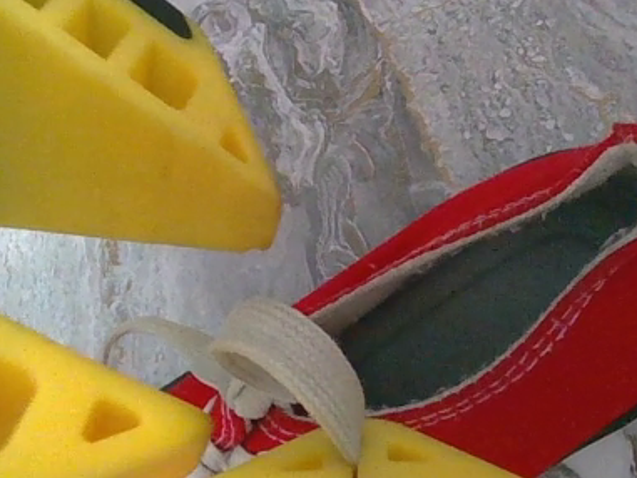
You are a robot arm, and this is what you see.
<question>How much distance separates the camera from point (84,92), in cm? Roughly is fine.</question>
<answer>10 cm</answer>
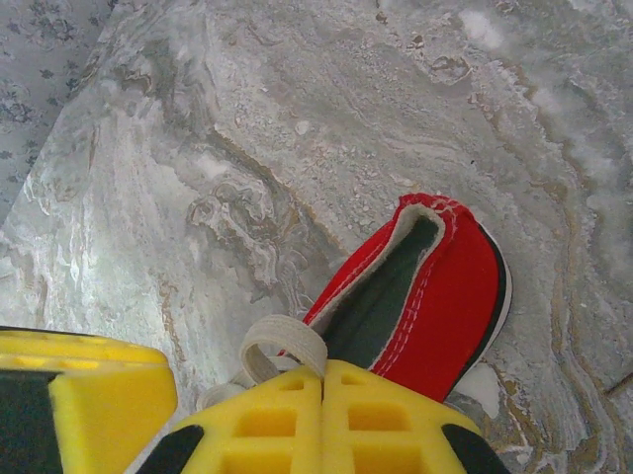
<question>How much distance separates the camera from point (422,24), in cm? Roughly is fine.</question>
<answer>22 cm</answer>
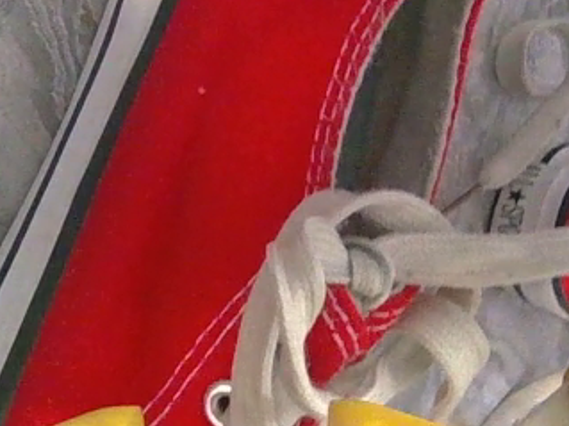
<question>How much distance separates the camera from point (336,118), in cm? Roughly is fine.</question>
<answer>11 cm</answer>
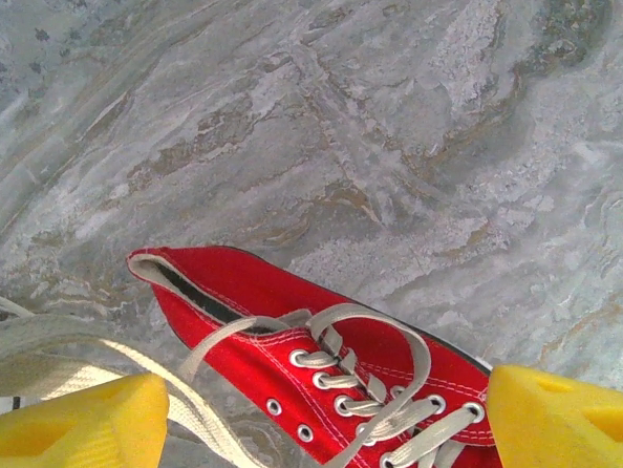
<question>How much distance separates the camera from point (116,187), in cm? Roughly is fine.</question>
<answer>33 cm</answer>
